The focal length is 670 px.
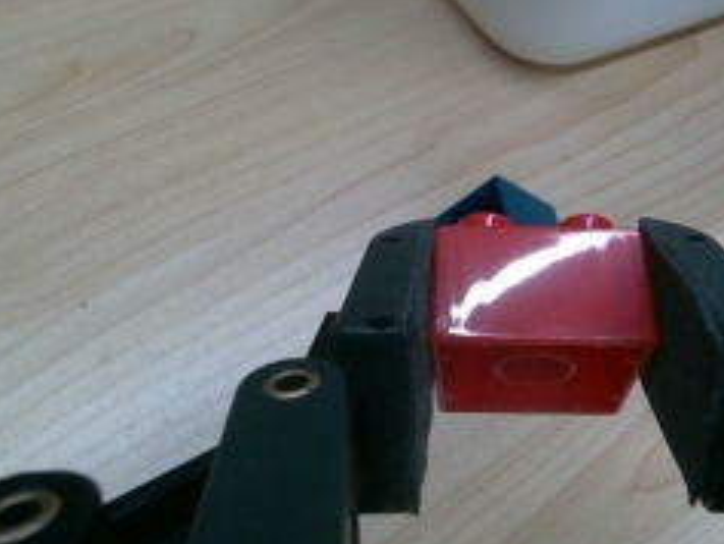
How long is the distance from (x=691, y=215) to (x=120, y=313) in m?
0.18

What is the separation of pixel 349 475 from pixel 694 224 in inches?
7.67

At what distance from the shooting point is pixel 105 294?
8.14 inches

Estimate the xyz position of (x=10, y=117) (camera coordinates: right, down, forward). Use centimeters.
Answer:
(-11.6, -5.2, 24.2)

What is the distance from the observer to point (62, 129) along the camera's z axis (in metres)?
0.24

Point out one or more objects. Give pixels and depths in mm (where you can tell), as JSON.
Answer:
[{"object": "blue block", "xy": [496, 200]}, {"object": "red brick", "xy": [536, 319], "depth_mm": 87}]

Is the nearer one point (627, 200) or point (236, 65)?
point (627, 200)

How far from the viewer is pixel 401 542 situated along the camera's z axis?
0.17m

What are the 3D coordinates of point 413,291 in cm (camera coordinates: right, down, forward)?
(0.7, 0.2, 8.1)

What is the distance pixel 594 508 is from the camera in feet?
0.56

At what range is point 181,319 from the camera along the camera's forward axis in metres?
0.20

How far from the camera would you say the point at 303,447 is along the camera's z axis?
6.3cm

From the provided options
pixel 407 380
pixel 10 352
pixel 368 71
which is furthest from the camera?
pixel 368 71

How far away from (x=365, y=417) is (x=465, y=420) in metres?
0.11

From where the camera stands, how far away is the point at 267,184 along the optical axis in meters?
0.23

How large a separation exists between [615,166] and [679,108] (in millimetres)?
44

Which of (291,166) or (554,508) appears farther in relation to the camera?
(291,166)

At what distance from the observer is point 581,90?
24.6 cm
